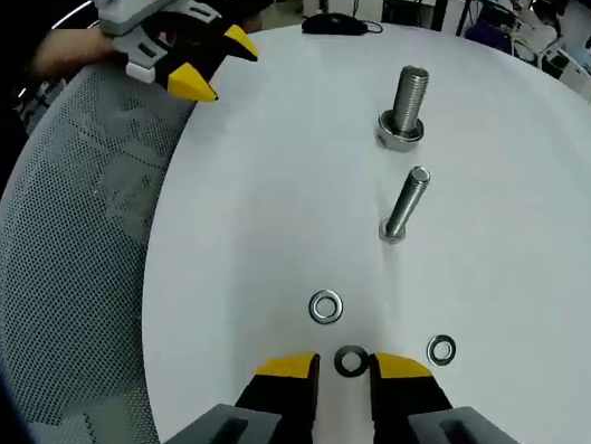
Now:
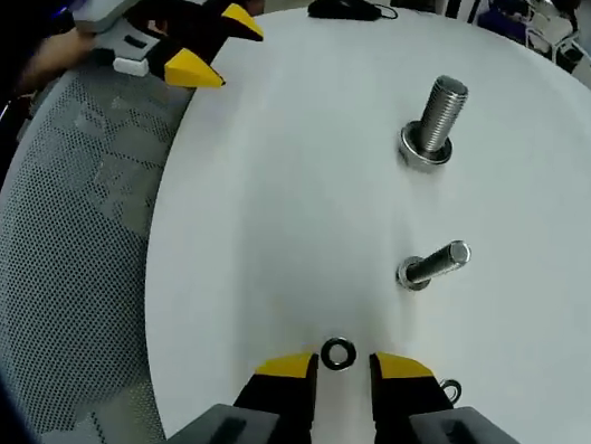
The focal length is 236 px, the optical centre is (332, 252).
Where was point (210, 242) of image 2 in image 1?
[211, 218]
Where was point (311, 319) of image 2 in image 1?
[302, 279]
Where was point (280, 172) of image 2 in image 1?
[275, 159]
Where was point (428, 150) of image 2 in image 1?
[402, 130]
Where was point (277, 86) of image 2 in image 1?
[272, 93]
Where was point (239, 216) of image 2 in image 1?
[238, 195]
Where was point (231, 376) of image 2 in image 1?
[224, 343]
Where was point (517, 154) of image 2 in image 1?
[492, 138]
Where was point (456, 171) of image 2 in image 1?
[432, 152]
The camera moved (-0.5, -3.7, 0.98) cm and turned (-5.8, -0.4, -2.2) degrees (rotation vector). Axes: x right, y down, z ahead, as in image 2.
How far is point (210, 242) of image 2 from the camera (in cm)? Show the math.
Same point in image 1: (211, 218)
Lens distortion: too large to triangulate
Estimated depth ~ 14.3 cm
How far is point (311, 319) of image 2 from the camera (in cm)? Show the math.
Same point in image 1: (302, 279)
Lens distortion: small
Corrected for the turn = (302, 279) rotated by (5.8, 0.4, 2.2) degrees = (303, 254)
Disparity in y = 254 - 319 = -65 px
Pixels from centre = 254 - 252 = 2 px
Depth = (focal length * move down - pixels from centre * move ahead) / disparity = (236 * (-3.7) - 2 * 0.98) / (-65) = (-873.2 - 1.96) / (-65) = -875.16 / (-65) = 13.5 cm
